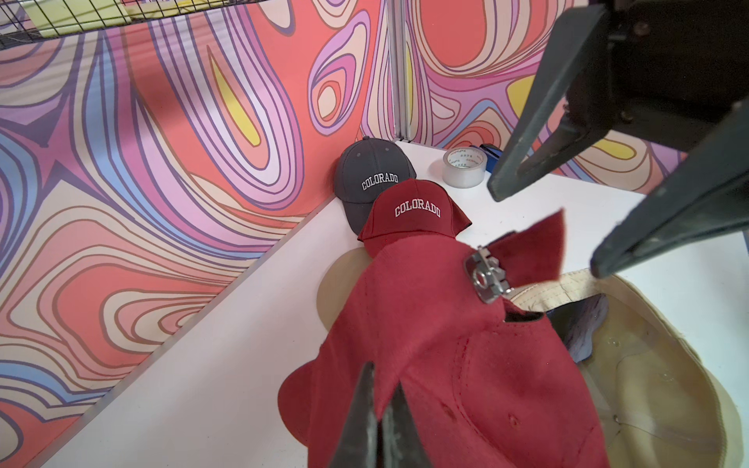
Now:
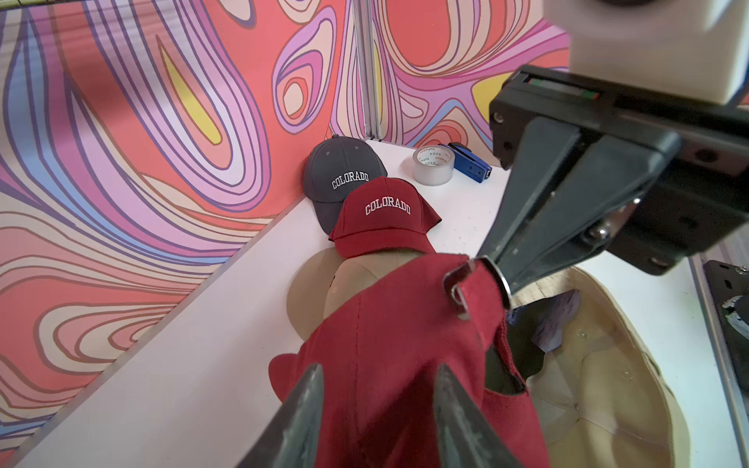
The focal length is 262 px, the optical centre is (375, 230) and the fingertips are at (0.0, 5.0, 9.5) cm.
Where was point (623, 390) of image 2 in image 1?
[663, 392]
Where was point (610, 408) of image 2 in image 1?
[649, 410]
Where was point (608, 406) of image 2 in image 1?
[647, 408]
